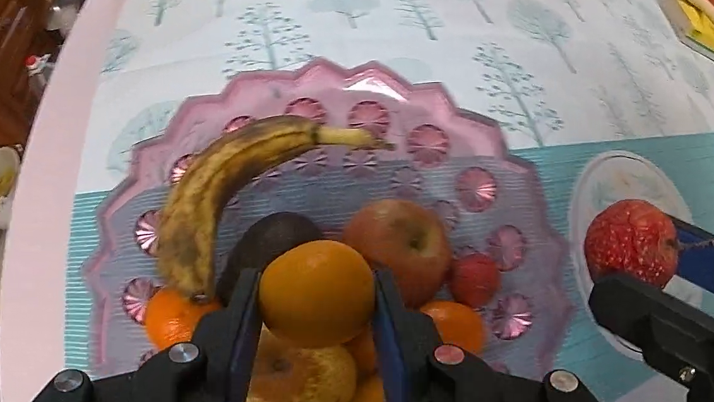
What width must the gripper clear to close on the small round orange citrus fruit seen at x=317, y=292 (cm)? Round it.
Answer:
3 cm.
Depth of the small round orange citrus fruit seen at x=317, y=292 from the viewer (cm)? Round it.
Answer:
10 cm.
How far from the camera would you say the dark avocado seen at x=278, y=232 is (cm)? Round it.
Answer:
22 cm.
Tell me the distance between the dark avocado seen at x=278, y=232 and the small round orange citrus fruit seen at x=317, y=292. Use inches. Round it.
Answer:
5 in.
